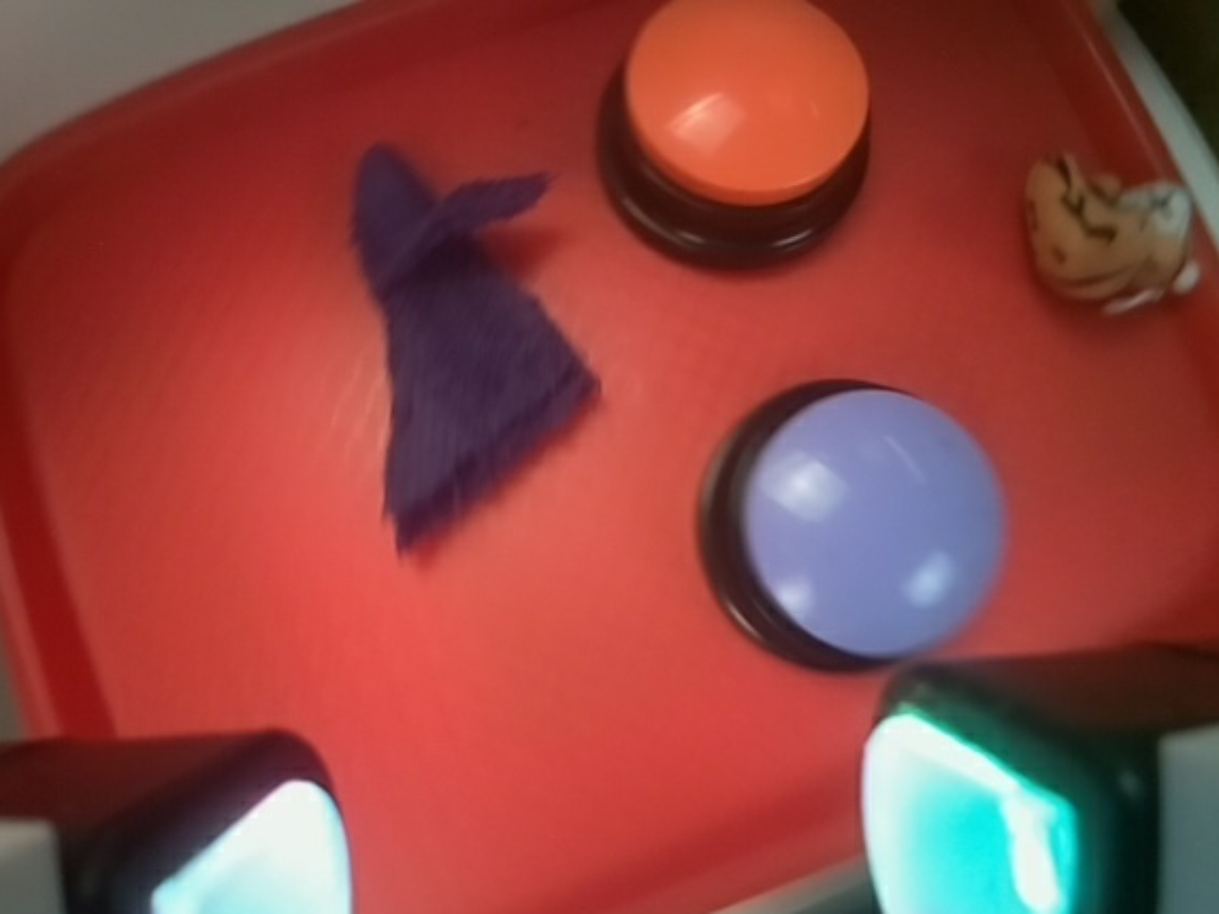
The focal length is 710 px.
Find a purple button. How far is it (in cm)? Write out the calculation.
Location: (872, 523)
Endpoints: (702, 527), (1004, 527)
Apparent size = 1004 - 702 = 302 px
Actual size ≈ 8.4 cm
Depth = focal length * actual size / apparent size = 710 * 8.4 / 302 = 19.7 cm
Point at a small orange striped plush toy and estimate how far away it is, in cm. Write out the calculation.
Location: (1109, 231)
Endpoints: (1027, 240), (1192, 225)
Apparent size = sqrt((1192 - 1027)^2 + (240 - 225)^2) = 166 px
Actual size ≈ 5.0 cm
Depth = focal length * actual size / apparent size = 710 * 5.0 / 166 = 21.4 cm
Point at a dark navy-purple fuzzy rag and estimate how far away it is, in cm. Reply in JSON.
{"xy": [463, 361], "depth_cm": 20.8}
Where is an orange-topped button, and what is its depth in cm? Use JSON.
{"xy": [742, 109], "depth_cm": 19.0}
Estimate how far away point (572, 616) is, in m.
0.210
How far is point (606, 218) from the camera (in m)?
0.221
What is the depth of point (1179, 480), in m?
0.222
